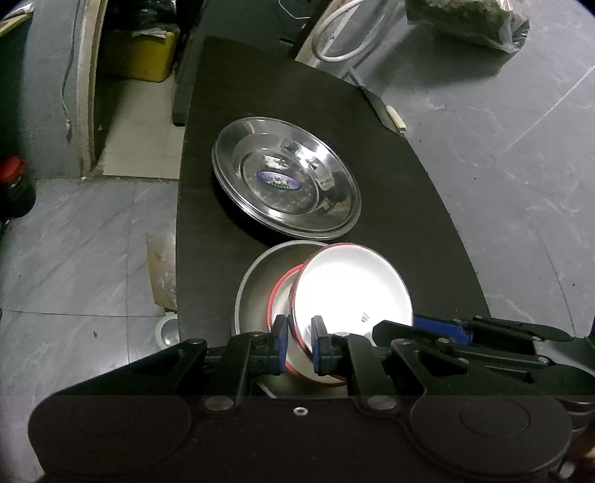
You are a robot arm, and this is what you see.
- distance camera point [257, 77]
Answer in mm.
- 403 mm
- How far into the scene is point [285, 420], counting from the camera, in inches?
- 2.1 in
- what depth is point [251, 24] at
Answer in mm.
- 844 mm
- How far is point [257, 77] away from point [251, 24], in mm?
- 802 mm
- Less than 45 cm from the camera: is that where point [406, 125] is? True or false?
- False
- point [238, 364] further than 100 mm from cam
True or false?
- False
